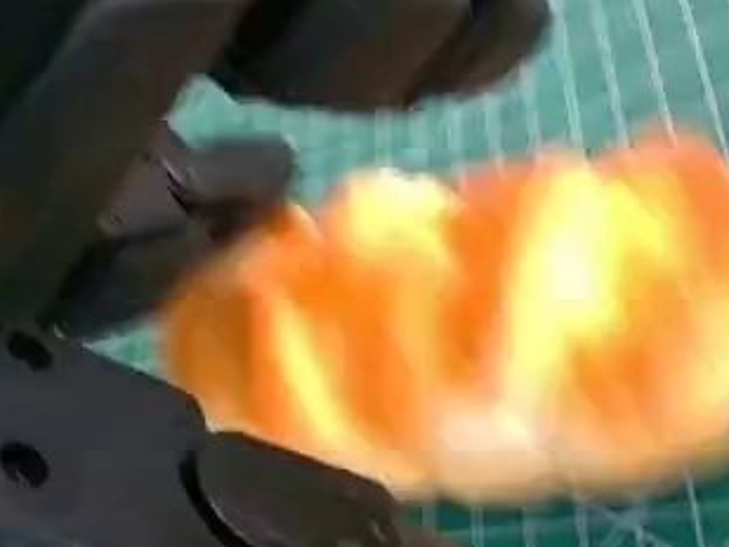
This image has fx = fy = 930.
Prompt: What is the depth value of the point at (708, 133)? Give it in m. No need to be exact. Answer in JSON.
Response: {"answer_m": 0.22}

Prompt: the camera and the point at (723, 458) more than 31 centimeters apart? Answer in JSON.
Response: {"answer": false}

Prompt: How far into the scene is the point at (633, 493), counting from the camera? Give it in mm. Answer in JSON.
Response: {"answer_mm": 175}

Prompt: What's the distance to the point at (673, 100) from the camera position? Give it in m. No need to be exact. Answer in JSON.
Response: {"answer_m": 0.23}

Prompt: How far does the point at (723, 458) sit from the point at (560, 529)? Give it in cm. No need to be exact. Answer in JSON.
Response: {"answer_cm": 3}

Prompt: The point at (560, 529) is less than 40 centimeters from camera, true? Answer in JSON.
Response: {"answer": true}

